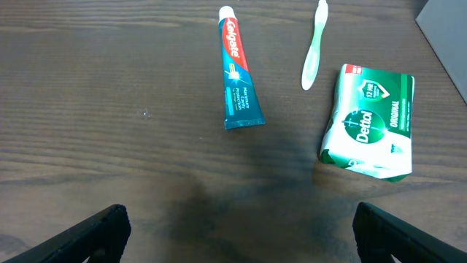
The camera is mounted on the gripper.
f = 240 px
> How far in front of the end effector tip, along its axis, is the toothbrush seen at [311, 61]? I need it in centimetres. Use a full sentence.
Along the gripper's pointing direction, the toothbrush seen at [311, 61] lies ahead of the fingertips by 16.4 centimetres.
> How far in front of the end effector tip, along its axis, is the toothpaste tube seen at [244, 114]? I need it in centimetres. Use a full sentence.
Along the gripper's pointing direction, the toothpaste tube seen at [244, 114] lies ahead of the fingertips by 11.8 centimetres.
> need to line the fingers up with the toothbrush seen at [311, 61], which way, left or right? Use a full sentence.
With the gripper as reference, the toothbrush seen at [311, 61] sits to the right.
